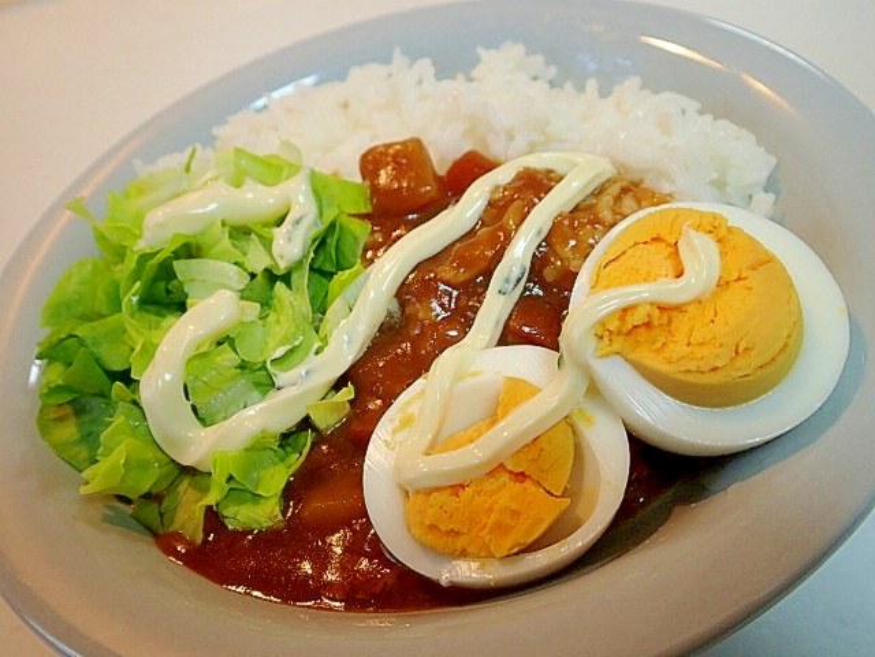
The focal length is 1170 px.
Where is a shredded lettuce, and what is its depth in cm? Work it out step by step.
Pixel: (223, 371)
Opposite edges: (114, 494), (294, 155)
Span in the image = sqrt((294 - 114)**2 + (494 - 155)**2) = 384 px
Actual span ~ 7.8 cm
Distance from the camera = focal length * actual span / span in the image = 1170 * 7.8 / 384 = 23.8 cm
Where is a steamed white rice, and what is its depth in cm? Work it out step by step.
Pixel: (510, 125)
Opposite edges: (215, 129), (773, 158)
Span in the image = sqrt((773 - 215)**2 + (158 - 129)**2) = 559 px
Actual span ~ 13.1 cm
Distance from the camera = focal length * actual span / span in the image = 1170 * 13.1 / 559 = 27.4 cm
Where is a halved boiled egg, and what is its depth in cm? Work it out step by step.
Pixel: (723, 342)
Opposite edges: (600, 340), (846, 337)
Span in the image = sqrt((846 - 600)**2 + (340 - 337)**2) = 246 px
Actual span ~ 4.1 cm
Distance from the camera = focal length * actual span / span in the image = 1170 * 4.1 / 246 = 19.5 cm
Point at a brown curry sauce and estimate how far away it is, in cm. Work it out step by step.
Pixel: (395, 362)
Opposite edges: (280, 600), (547, 173)
Span in the image = sqrt((547 - 280)**2 + (600 - 173)**2) = 504 px
Actual span ~ 9.8 cm
Distance from the camera = focal length * actual span / span in the image = 1170 * 9.8 / 504 = 22.8 cm
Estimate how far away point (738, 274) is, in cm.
19.7
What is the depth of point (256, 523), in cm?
22.1
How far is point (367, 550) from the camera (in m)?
0.213
